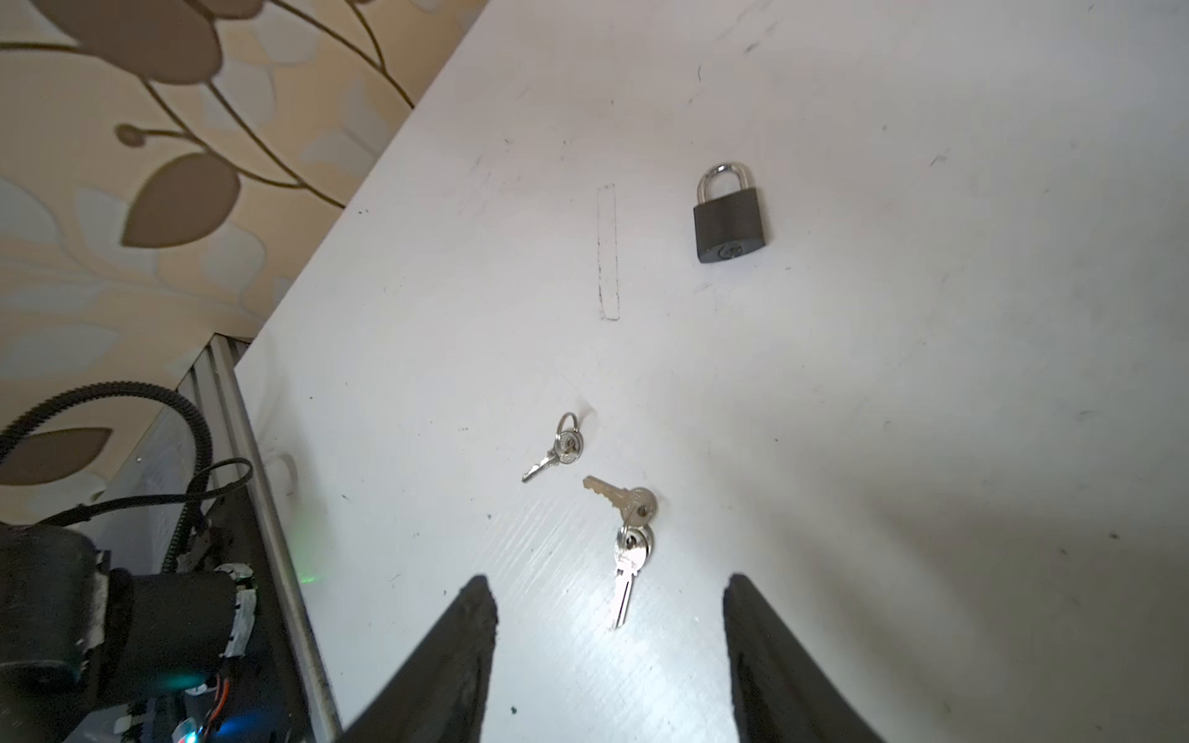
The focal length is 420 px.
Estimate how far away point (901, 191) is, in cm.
18.4
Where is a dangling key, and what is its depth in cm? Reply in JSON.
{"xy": [567, 442], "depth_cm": 21.8}
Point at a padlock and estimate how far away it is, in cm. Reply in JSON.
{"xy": [728, 225], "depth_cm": 20.3}
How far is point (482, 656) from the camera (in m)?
0.087
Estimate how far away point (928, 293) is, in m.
0.167
